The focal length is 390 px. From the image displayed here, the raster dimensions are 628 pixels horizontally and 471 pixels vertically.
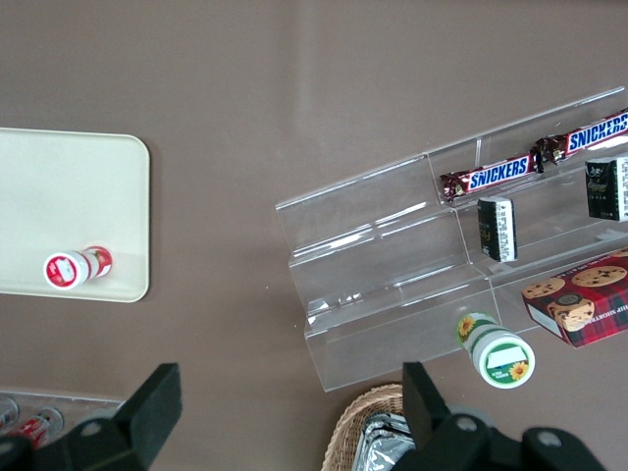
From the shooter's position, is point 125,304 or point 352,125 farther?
point 125,304

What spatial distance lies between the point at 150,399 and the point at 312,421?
583 mm

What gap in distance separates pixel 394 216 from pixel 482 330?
0.247 metres

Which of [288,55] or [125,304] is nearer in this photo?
[288,55]

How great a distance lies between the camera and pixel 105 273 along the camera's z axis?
60.2cm

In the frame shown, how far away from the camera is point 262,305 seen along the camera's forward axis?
61.5 centimetres

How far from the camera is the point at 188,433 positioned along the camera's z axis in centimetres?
65.6

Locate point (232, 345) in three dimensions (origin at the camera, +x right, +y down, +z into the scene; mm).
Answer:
(-142, 183, 627)

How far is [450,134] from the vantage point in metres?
0.566

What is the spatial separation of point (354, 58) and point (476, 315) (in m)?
0.383

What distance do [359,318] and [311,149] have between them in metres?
0.255

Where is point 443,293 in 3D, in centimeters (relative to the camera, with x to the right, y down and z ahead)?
(16.2, 8.1, 51.5)

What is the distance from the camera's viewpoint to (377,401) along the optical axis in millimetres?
599

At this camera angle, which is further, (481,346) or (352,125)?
(352,125)

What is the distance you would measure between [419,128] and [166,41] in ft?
1.266

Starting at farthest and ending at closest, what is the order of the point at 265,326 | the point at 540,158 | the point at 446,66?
the point at 265,326, the point at 446,66, the point at 540,158

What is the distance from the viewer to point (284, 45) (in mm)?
557

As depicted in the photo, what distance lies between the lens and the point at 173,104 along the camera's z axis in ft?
1.893

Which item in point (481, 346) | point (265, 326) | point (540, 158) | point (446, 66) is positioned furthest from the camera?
point (265, 326)

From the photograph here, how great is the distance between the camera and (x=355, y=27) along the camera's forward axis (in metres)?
0.549

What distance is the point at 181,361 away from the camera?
633 millimetres

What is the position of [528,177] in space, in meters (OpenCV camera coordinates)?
(0.280, -0.075, 0.526)

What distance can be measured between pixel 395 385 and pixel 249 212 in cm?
34.9
